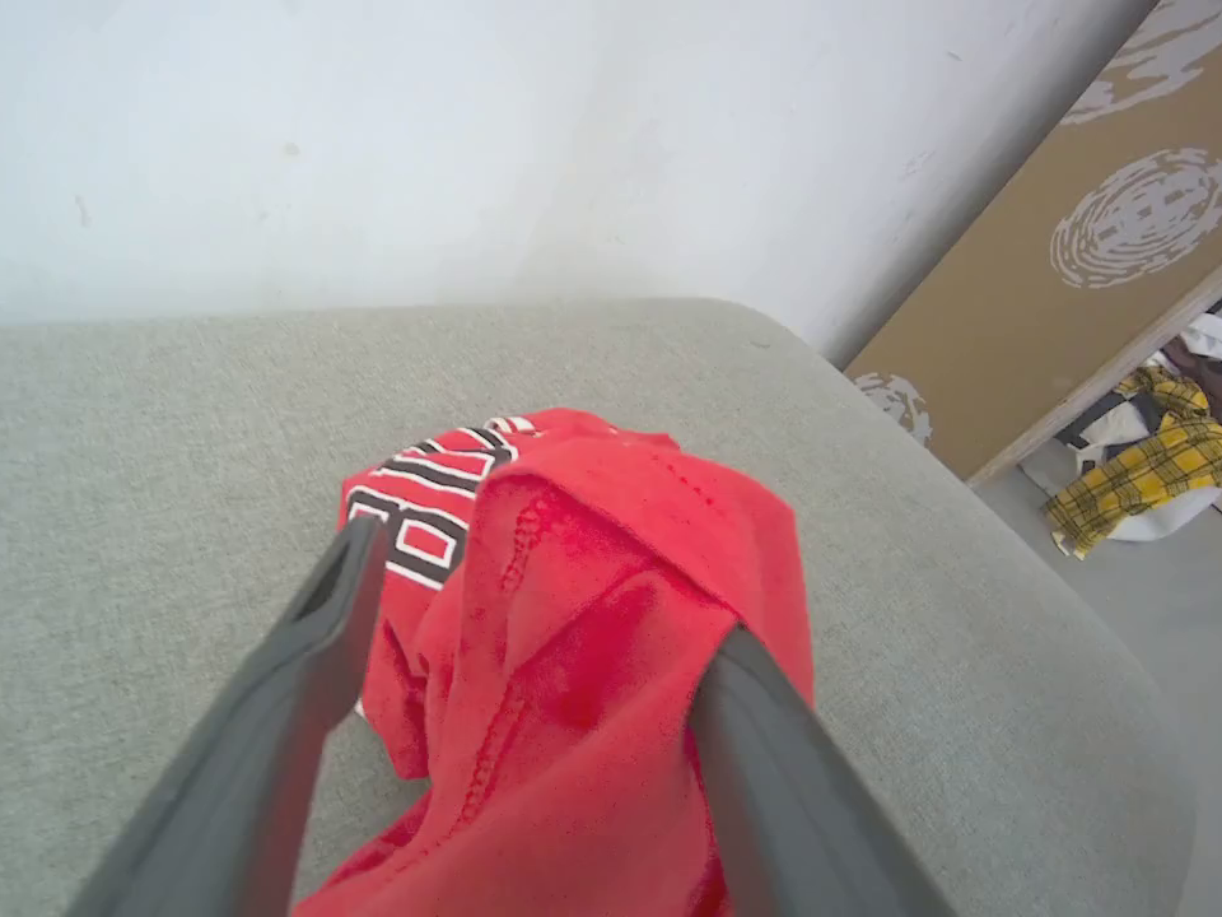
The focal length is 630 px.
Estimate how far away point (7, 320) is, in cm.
39.9
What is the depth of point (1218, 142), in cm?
61.5
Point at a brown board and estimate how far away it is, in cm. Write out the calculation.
Location: (1120, 229)
Opposite edges: (1043, 142), (1217, 291)
Span in the image = sqrt((1217 - 1043)**2 + (291 - 142)**2) = 229 px
Physical span ~ 26.1 cm
Depth = focal length * physical span / span in the image = 630 * 26.1 / 229 = 71.8 cm
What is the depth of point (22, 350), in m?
0.284
